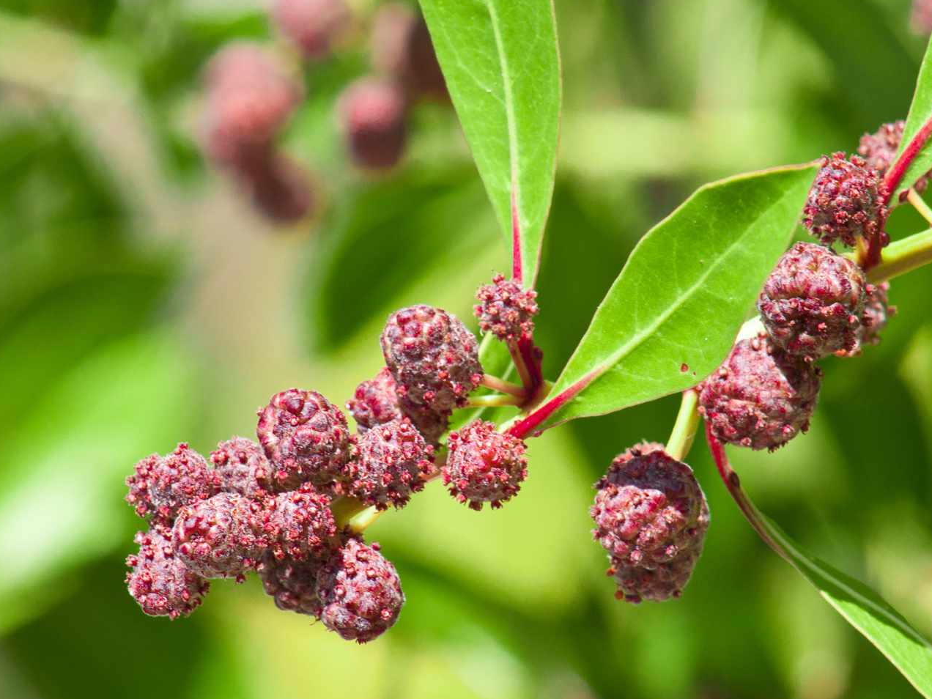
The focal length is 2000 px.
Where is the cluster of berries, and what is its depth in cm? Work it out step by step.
Pixel: (325, 483)
Opposite edges: (135, 598), (533, 308)
Size in the image = √((533 − 135)² + (598 − 308)²) = 492 px
True size ≈ 4.9 cm
Distance = focal length × true size / size in the image = 2000 × 4.9 / 492 = 19.9 cm
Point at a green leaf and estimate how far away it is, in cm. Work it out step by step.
Pixel: (683, 296)
Opposite edges: (546, 426), (798, 165)
Size in the image = √((798 − 546)² + (426 − 165)²) = 363 px
True size ≈ 3.6 cm
Distance = focal length × true size / size in the image = 2000 × 3.6 / 363 = 19.8 cm
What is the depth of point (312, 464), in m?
0.20
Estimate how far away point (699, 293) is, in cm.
19.9
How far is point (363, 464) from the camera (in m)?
0.20
